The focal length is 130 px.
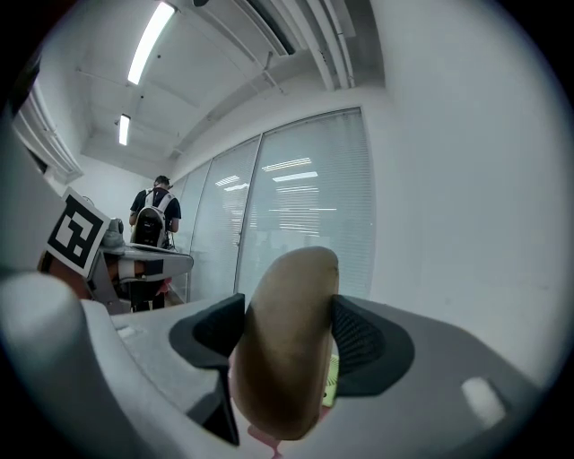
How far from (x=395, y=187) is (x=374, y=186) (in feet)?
0.42

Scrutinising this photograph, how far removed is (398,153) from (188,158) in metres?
4.01

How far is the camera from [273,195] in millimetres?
1149

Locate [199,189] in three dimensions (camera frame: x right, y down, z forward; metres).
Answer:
(-1.452, -0.655, 1.933)

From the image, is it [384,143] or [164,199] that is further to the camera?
[164,199]

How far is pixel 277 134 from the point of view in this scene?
4.266 ft

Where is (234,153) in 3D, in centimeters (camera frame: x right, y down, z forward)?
(-73.2, -103.3, 162.6)

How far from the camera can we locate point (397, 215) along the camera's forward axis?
657 mm

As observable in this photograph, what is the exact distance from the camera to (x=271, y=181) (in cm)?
119.7

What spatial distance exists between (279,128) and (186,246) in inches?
82.20

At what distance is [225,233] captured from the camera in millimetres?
1367

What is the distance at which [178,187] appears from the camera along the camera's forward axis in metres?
2.65

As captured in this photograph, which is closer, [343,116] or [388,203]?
[388,203]

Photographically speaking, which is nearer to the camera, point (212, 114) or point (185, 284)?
point (185, 284)

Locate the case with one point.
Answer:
(284, 359)

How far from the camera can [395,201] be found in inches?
26.48

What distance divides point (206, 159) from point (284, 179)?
1.86 metres

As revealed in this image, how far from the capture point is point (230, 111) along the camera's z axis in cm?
211.2
